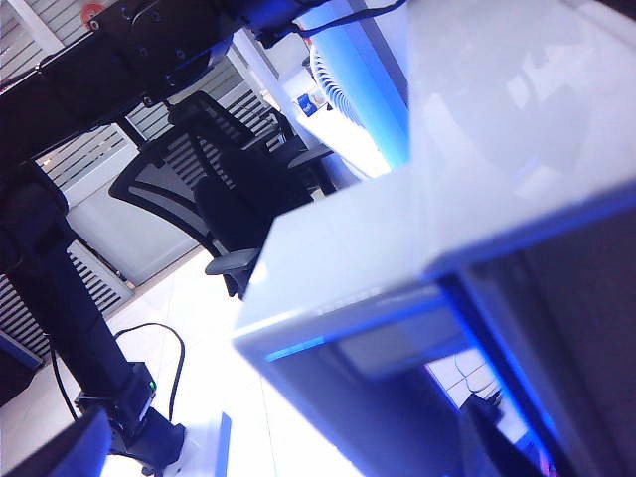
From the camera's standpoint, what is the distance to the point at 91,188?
3023 mm

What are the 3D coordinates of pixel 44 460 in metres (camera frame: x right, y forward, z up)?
(-0.048, 0.078, -0.039)

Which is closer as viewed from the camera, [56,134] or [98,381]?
[56,134]

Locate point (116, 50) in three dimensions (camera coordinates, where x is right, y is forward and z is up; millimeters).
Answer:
(-133, 291, 120)

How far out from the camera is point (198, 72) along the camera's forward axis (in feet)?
0.963

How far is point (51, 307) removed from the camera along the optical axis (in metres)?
0.435

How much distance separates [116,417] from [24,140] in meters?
0.326

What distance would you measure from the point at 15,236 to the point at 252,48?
1.442 meters

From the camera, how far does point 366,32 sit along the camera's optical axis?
0.464m

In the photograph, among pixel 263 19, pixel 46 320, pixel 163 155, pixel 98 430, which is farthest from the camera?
pixel 163 155

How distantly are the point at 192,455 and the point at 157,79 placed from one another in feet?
1.598

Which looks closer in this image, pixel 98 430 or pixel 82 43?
pixel 98 430

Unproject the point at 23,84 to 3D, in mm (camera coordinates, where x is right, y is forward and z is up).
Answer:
(-213, 321, 108)

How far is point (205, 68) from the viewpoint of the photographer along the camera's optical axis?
291 mm

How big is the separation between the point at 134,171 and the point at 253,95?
164.9 centimetres

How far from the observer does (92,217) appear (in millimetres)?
3110

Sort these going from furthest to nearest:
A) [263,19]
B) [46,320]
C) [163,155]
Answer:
1. [163,155]
2. [46,320]
3. [263,19]

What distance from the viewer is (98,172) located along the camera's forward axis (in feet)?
9.801

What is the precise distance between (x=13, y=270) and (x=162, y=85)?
0.791 ft

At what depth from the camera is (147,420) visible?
54.8cm

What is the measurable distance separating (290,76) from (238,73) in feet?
4.560

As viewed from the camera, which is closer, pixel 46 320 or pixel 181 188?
pixel 46 320

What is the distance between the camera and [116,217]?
10.310 feet
